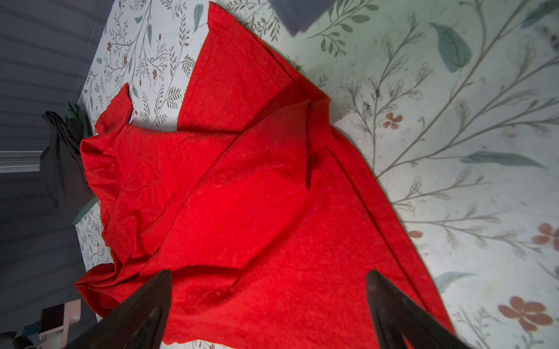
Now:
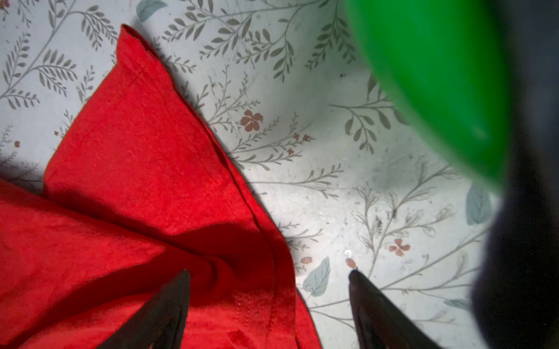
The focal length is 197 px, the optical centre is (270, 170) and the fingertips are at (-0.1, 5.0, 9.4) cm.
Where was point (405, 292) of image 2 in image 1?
[413, 163]
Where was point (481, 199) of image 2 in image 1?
[454, 44]
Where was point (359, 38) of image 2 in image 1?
out of view
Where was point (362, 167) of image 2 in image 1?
[340, 68]
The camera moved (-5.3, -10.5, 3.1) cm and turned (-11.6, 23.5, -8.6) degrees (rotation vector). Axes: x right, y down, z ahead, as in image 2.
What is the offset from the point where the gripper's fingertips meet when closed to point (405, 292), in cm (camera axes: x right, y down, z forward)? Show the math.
Same point in image 1: (413, 163)
Lens distortion: small
Corrected for the turn = (413, 163) rotated by (11.6, -23.5, 8.6) degrees = (317, 139)
Parallax in y = 139 − 292 = -153 px
Pixels from centre = 139 − 170 = -31 px
Depth = (focal length × move down − pixels from centre × move ahead) / parallax = (197 × (-10.5) − (-31) × 3.1) / (-153) = (-2068.5 − (-96.1)) / (-153) = -1972.4 / (-153) = 12.9 cm
Right of the camera ≈ 8.9 cm
Down from the camera ≈ 7.5 cm
Offset = (right, down, depth) − fingertips = (8.9, 7.5, 12.9) − (-0.1, 5.0, 9.4) = (9.0, 2.5, 3.5) cm
Between the fingers? no
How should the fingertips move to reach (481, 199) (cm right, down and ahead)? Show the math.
Same point in image 1: (454, 44)
Lens distortion: small
Corrected for the turn = (454, 44) rotated by (11.6, -23.5, 8.6) degrees = (368, 45)
Parallax in y = 45 − 199 = -154 px
Pixels from centre = 45 − 170 = -125 px
Depth = (focal length × move down − pixels from centre × move ahead) / parallax = (197 × (-10.5) − (-125) × 3.1) / (-154) = (-2068.5 − (-387.5)) / (-154) = -1681 / (-154) = 10.9 cm
Right of the camera ≈ 11.8 cm
Down from the camera ≈ 1.5 cm
Offset = (right, down, depth) − fingertips = (11.8, 1.5, 10.9) − (-0.1, 5.0, 9.4) = (11.9, -3.5, 1.5) cm
Between the fingers? no
